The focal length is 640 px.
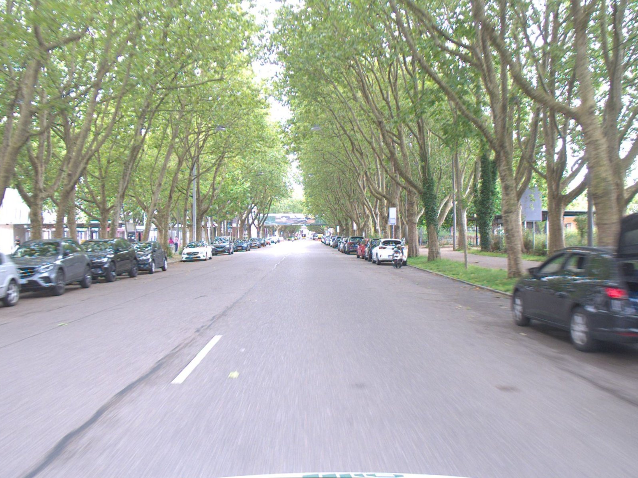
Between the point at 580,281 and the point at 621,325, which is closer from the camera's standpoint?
the point at 621,325

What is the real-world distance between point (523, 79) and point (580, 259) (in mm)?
6626

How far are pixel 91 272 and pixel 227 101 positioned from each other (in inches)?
1202

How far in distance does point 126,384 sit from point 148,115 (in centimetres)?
3397

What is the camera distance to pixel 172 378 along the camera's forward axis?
22.7 feet

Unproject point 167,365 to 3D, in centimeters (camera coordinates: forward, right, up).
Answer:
(766, -180, -143)

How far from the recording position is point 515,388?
6567 mm

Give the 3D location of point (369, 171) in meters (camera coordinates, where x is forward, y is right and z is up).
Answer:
(60.90, 4.78, 6.06)

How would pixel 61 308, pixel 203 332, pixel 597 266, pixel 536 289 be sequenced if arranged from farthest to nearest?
1. pixel 61 308
2. pixel 536 289
3. pixel 203 332
4. pixel 597 266

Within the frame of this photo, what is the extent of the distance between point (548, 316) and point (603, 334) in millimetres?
1930

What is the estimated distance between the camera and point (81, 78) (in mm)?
21888

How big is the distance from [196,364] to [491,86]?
17.8 m

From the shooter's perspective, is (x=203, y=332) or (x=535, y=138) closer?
(x=203, y=332)

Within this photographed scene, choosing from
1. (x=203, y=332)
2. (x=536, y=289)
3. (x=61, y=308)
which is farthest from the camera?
(x=61, y=308)

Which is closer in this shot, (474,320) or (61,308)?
(474,320)

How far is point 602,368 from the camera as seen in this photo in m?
7.84

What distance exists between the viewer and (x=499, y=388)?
663 centimetres

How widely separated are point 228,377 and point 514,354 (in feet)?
13.0

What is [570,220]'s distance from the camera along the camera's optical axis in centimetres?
3741

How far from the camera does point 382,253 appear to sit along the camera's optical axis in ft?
120

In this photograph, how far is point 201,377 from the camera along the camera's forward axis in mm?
6944

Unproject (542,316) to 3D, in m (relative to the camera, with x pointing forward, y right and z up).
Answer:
(10.89, 3.77, -1.25)

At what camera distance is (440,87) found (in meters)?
21.1
